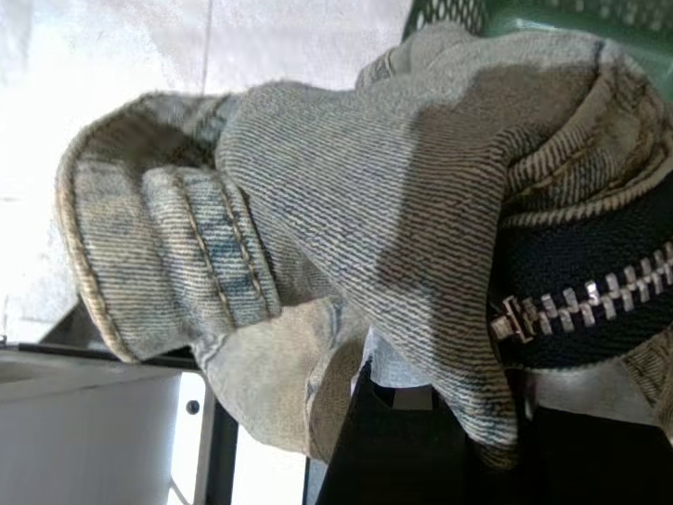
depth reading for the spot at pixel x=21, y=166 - 1128 millimeters
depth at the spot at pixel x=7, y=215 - 1137 millimeters
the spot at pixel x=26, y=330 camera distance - 1112 millimeters
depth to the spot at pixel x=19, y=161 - 1129 millimeters
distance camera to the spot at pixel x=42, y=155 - 1112 millimeters
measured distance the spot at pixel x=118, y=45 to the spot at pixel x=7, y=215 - 354 millimeters
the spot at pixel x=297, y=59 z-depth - 977 millimeters
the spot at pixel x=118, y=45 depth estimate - 1073 millimeters
